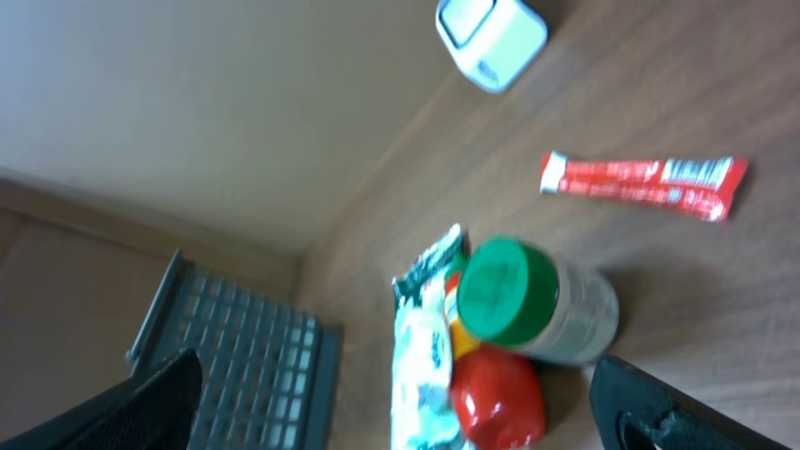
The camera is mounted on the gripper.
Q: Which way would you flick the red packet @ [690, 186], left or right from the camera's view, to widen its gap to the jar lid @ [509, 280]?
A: right
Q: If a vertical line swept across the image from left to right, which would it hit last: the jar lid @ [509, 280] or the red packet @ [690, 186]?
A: the red packet
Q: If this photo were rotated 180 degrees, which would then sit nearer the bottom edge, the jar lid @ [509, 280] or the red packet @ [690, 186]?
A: the red packet
